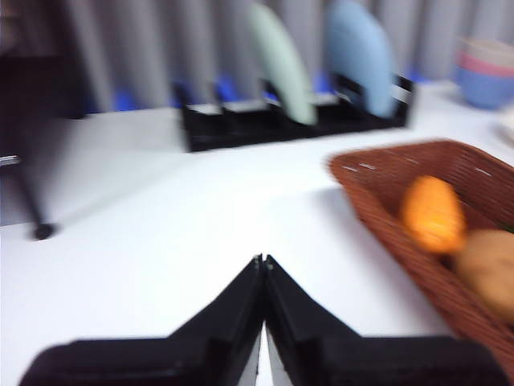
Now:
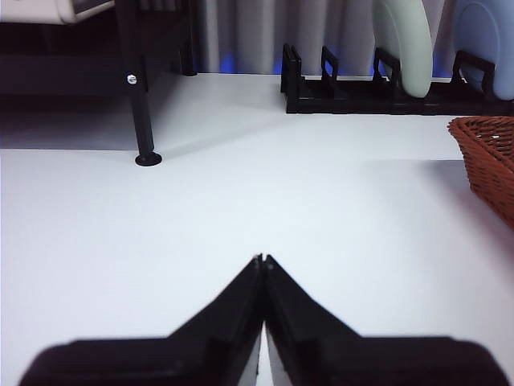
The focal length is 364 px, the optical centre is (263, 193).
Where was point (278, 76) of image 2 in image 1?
[175, 111]
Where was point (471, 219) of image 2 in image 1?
[354, 244]
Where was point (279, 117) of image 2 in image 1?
[180, 157]
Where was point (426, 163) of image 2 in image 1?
[316, 191]
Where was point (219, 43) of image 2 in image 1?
[109, 80]
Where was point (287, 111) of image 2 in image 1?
[187, 150]
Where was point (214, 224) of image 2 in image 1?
[121, 297]
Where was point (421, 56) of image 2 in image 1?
[300, 90]
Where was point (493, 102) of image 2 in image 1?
[368, 119]
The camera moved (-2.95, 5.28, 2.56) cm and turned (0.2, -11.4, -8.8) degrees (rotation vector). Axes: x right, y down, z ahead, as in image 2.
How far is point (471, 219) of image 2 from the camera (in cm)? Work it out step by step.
Same point in image 1: (354, 244)
Lens distortion: small
With the camera's turn undone = (354, 244) rotated by (-0.2, 11.4, 8.8) degrees = (426, 269)
Disparity in y = 269 - 219 = 50 px
Pixels from centre = 269 - 193 = 76 px
Depth = (focal length · move down - pixels from centre · move ahead) / disparity = (364 · 5.28 - 76 · 2.56) / 50 = (1921.92 - 194.56) / 50 = 1727.36 / 50 = 34.5 cm
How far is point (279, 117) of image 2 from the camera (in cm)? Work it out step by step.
Same point in image 1: (180, 157)
Lens distortion: small
With the camera's turn undone = (180, 157) rotated by (-0.2, 11.4, 8.8) degrees = (260, 153)
Disparity in y = 153 - 117 = 36 px
Pixels from centre = 153 - 193 = -40 px
Depth = (focal length · move down - pixels from centre · move ahead) / disparity = (364 · 5.28 - (-40) · 2.56) / 36 = (1921.92 - (-102.4)) / 36 = 2024.32 / 36 = 56.2 cm
